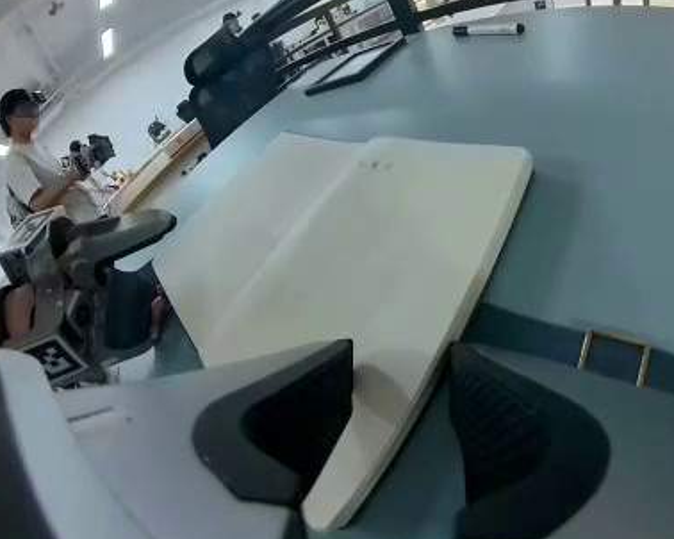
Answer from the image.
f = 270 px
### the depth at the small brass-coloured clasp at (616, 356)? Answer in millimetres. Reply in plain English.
64 mm from the camera.

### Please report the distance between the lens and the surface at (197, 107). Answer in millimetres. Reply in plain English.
It's 1098 mm away.

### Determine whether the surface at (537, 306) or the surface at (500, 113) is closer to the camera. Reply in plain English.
Closer: the surface at (537, 306)

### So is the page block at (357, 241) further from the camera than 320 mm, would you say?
No.

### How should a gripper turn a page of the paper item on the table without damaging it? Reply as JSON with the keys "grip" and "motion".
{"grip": "lightly pinch a single sheet near its outer edge", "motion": "lift slowly and sweep it over towards the spine without tugging"}

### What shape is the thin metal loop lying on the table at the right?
Rectangular, like an open frame

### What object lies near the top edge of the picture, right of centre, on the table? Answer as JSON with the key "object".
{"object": "marker pen"}

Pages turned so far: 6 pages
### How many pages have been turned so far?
6 pages

